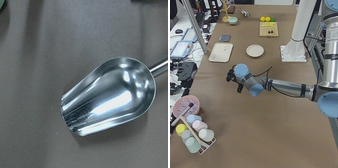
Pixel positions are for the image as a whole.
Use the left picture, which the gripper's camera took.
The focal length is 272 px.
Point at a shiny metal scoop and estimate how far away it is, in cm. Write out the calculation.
Location: (109, 95)
Endpoints: (124, 57), (149, 107)
Apparent size = √((149 − 124)² + (107 − 57)²) = 56 px
True size ≈ 8.3 cm
Distance from the camera = focal length × true size ÷ apparent size = 272 × 8.3 ÷ 56 = 40.3 cm
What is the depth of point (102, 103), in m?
0.417
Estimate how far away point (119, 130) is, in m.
0.432
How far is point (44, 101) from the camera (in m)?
0.446
